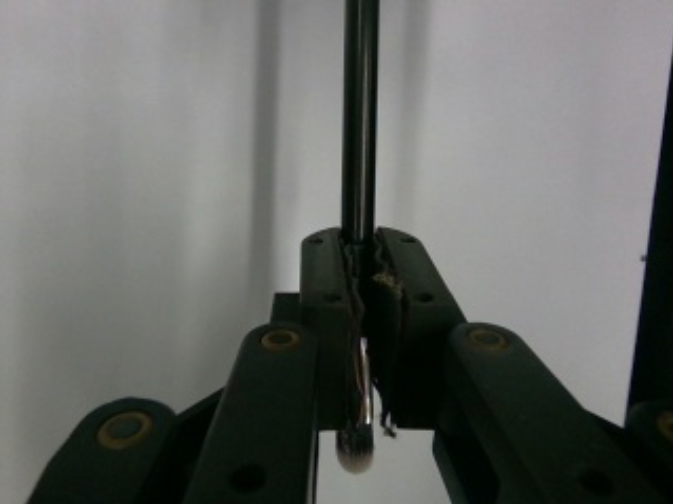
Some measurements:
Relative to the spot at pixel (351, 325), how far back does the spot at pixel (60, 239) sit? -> About 7.2 cm further away.
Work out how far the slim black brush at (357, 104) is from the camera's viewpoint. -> That's 9.1 cm.
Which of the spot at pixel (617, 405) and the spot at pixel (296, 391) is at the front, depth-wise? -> That would be the spot at pixel (296, 391).
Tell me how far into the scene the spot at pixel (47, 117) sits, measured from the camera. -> About 14.8 cm.
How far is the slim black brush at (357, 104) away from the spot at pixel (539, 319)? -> Looks like 12.6 cm.
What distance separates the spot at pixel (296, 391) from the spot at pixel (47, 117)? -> ~14.3 cm
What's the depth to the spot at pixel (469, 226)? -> I'd say 17.1 cm.
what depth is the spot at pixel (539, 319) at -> That's 17.8 cm.
